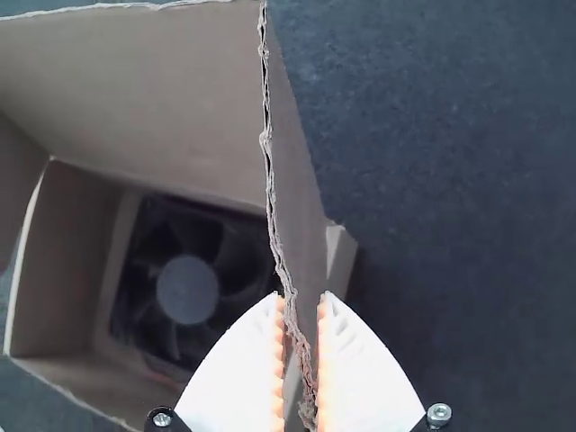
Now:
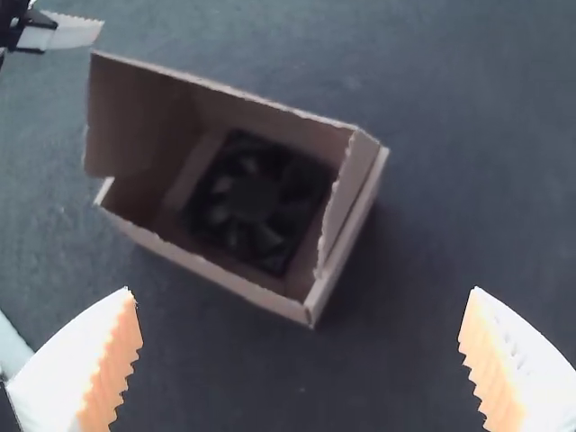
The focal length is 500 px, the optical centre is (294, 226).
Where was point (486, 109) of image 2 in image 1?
[514, 77]
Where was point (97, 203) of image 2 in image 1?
[7, 353]
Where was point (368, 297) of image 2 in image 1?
hidden
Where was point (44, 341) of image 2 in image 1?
out of view
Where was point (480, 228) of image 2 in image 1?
[520, 271]
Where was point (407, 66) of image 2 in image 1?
[390, 29]
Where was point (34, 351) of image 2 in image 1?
out of view
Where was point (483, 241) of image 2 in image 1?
[525, 291]
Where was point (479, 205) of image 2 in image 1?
[517, 237]
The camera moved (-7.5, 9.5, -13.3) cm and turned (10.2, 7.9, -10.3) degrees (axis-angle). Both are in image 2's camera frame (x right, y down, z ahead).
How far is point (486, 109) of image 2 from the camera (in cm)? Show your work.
In image 1: (514, 77)
Lens distortion: too large to triangulate
Depth ≈ 44.8 cm
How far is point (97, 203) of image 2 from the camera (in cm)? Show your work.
In image 1: (7, 353)
Lens distortion: too large to triangulate
Depth ≈ 33.0 cm
